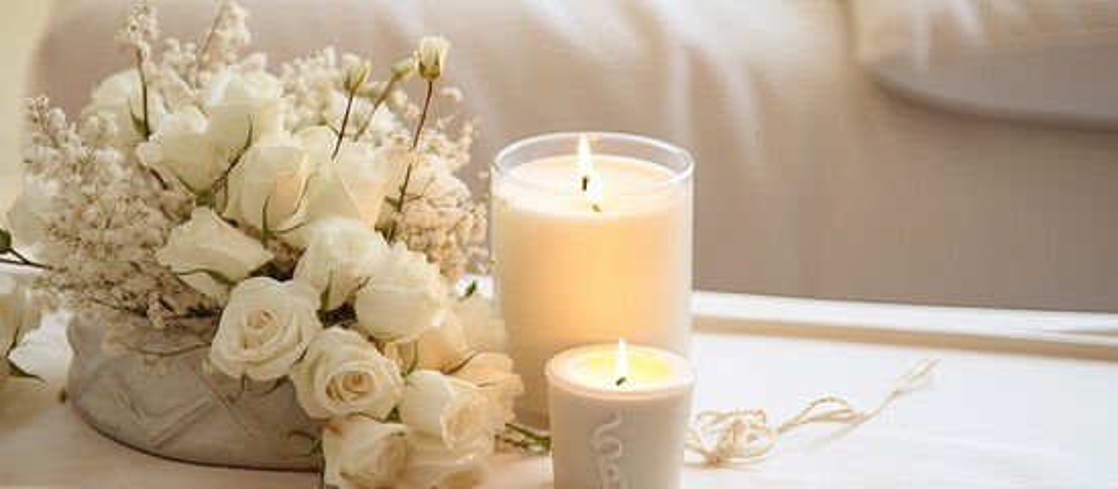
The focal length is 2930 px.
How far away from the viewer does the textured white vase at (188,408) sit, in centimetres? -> The depth is 136.9 centimetres.
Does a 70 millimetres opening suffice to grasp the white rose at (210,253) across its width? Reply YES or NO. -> YES
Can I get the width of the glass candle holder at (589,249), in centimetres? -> 9.8 centimetres wide.
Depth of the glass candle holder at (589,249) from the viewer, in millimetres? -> Roughly 1399 millimetres from the viewpoint.
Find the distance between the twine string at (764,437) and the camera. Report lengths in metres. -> About 1.416 metres.
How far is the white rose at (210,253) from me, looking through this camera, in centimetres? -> The white rose at (210,253) sits about 129.6 centimetres away.
